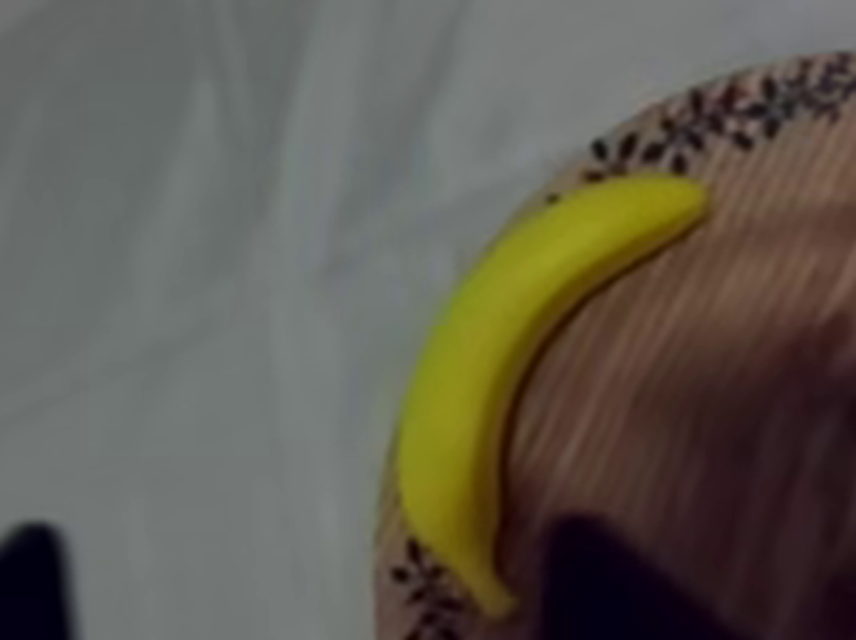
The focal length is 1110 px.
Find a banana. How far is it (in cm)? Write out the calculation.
Pixel: (582, 239)
Opposite edges: (432, 551), (612, 178)
Apparent span = √((612 - 432)² + (551 - 178)²) = 414 px
True span ≈ 12.9 cm
Depth = focal length × true span / apparent span = 1110 × 12.9 / 414 = 34.6 cm
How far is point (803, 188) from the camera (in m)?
0.31
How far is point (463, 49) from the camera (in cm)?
40.5
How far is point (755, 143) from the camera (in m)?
0.32
